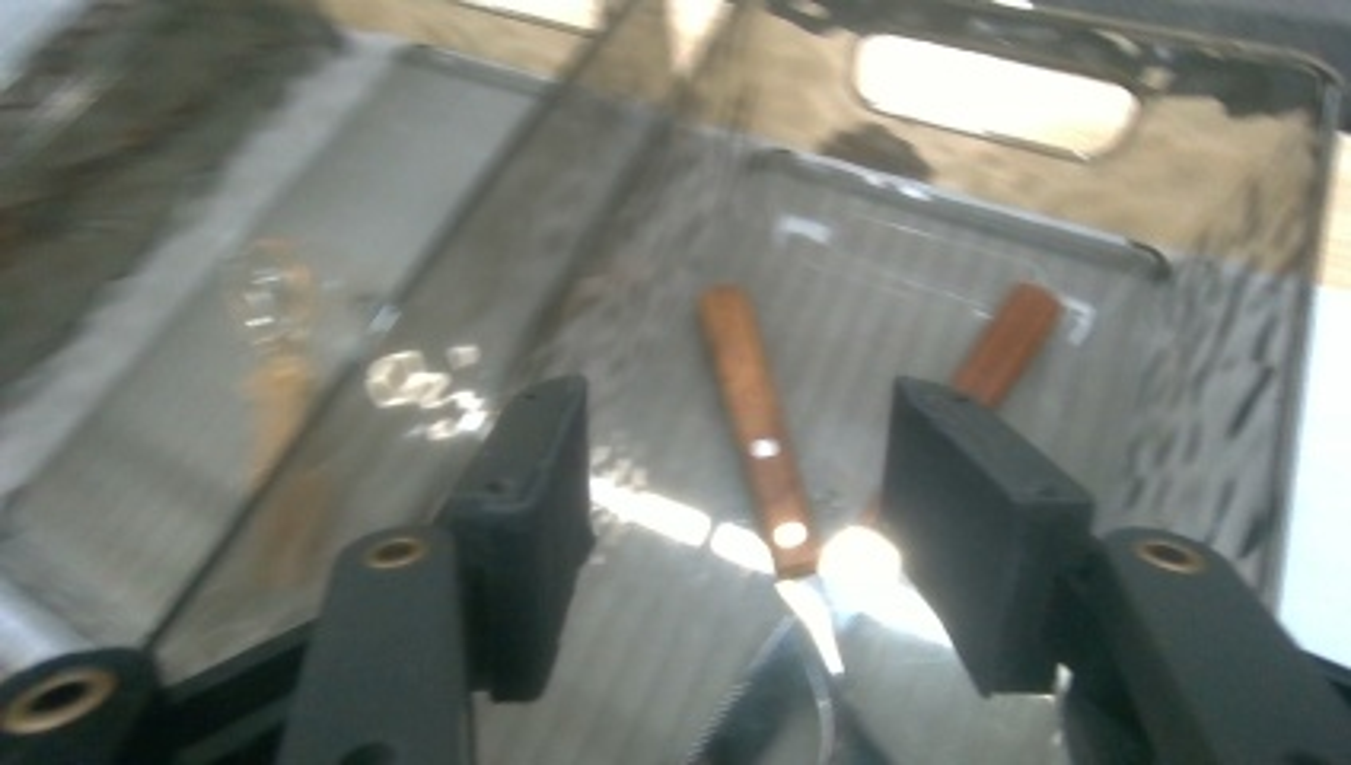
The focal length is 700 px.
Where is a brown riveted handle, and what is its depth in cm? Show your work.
Pixel: (724, 304)
Edge pixels: (720, 289), (799, 574)
Apparent size = √((799 − 720)² + (574 − 289)²) = 296 px
Physical size ≈ 9.6 cm
Distance = focal length × physical size ÷ apparent size = 700 × 9.6 ÷ 296 = 22.7 cm
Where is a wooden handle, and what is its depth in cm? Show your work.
Pixel: (1021, 326)
Edge pixels: (985, 329), (1030, 359)
Apparent size = √((1030 − 985)² + (359 − 329)²) = 54 px
Physical size ≈ 1.6 cm
Distance = focal length × physical size ÷ apparent size = 700 × 1.6 ÷ 54 = 20.7 cm
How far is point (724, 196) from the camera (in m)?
0.254
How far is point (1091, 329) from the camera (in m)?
0.222
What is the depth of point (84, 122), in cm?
25.1
